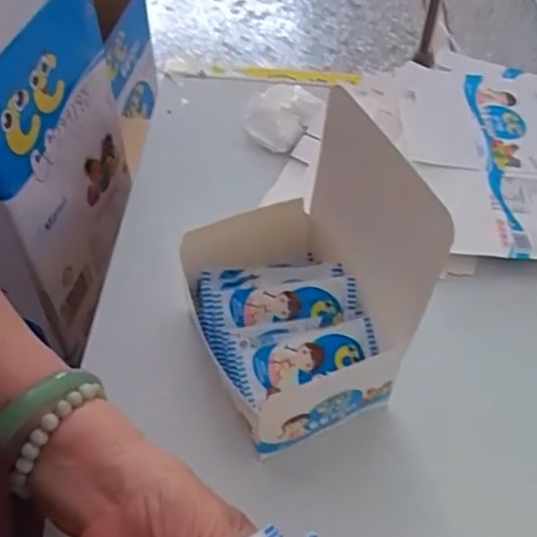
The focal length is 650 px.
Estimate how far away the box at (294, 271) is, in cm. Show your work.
Edges: (223, 380), (425, 181)
Physical size ~ 18.5 cm
Size in pixels = sqrt((425 - 223)**2 + (380 - 181)**2) = 284 px
Distance from the camera = focal length * physical size / size in pixels = 650 * 18.5 / 284 = 42.3 cm
